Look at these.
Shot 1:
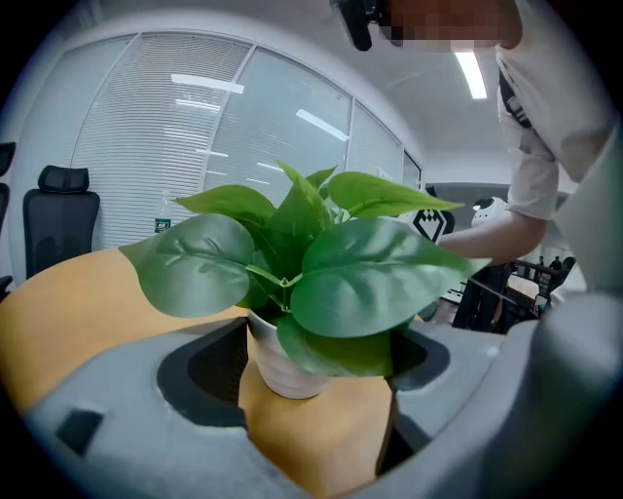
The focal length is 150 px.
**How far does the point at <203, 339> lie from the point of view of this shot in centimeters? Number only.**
7.1

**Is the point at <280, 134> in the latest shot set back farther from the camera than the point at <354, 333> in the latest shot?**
yep

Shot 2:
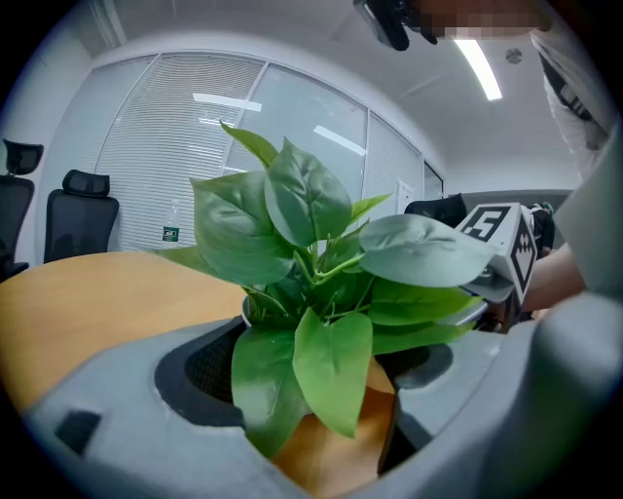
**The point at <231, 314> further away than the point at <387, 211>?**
nope

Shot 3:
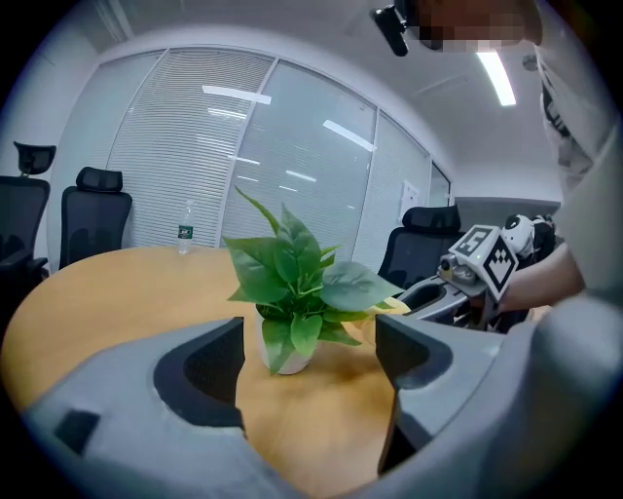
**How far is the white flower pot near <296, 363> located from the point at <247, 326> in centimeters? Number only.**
13.5

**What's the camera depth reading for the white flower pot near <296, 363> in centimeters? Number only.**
16.2

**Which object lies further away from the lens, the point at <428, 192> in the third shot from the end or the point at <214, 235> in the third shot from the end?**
point at <428, 192> in the third shot from the end

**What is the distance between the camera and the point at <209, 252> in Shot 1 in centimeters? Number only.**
10.0

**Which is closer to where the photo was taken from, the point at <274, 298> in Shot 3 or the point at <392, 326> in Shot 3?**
point at <392, 326> in Shot 3

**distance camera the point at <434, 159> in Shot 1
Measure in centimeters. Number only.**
220.3

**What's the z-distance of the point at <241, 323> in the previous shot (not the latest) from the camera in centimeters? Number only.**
8.9

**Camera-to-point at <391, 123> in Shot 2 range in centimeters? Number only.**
142.5

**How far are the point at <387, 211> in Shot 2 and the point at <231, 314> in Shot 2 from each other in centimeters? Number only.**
163.0

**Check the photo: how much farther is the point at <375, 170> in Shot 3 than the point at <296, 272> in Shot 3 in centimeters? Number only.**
115.9

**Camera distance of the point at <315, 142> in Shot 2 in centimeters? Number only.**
104.1

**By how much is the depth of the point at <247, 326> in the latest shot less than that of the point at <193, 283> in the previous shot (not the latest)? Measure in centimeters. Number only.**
5.9

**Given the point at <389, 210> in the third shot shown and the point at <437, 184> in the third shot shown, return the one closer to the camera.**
point at <389, 210> in the third shot shown

